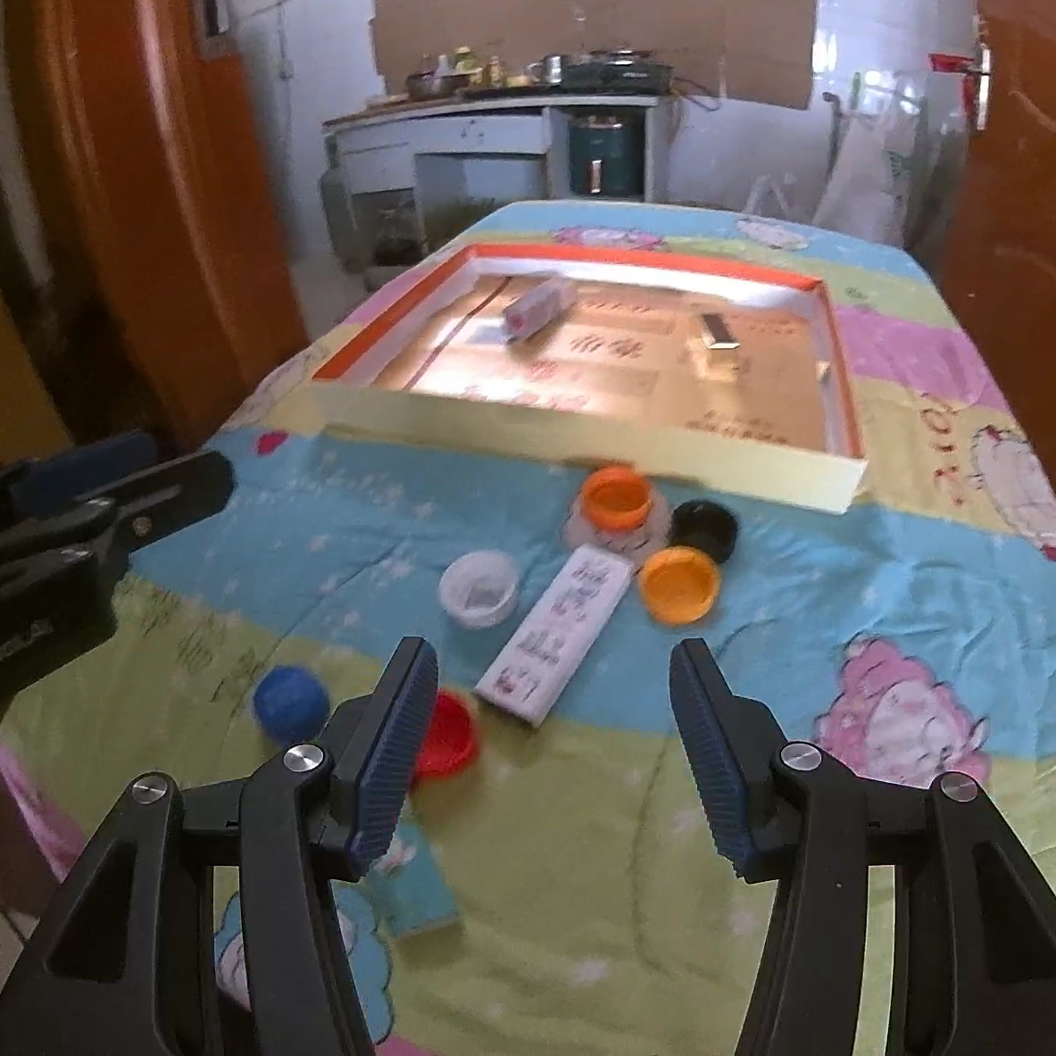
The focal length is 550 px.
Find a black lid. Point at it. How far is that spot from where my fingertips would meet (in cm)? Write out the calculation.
Where the fingertips would meet: pixel (562, 659), depth ≈ 12.9 cm
Black lid: pixel (704, 528), depth ≈ 23.0 cm
Ahead = object depth − fingertip depth = 23.0 − 12.9 = 10.1 cm
Right of the fingertips ≈ 6.2 cm
Down from the fingertips ≈ -2.8 cm
Total distance = √(ahead² + right² + down²) = √(10.1² + 6.2² + (-2.8)²) = 12.2 cm
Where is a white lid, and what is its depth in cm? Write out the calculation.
Position in the image: (479, 590)
Opposite edges: (440, 603), (519, 576)
Apparent size = √((519 − 440)² + (603 − 576)²) = 83 px
Real size ≈ 3.4 cm
Depth = focal length × real size / apparent size = 550 × 3.4 / 83 = 22.5 cm
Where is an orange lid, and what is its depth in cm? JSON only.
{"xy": [615, 499], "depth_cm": 25.1}
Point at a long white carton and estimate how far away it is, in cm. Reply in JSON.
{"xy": [557, 637], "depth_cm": 19.6}
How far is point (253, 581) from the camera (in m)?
0.231
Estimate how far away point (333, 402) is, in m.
0.296
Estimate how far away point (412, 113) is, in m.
1.453
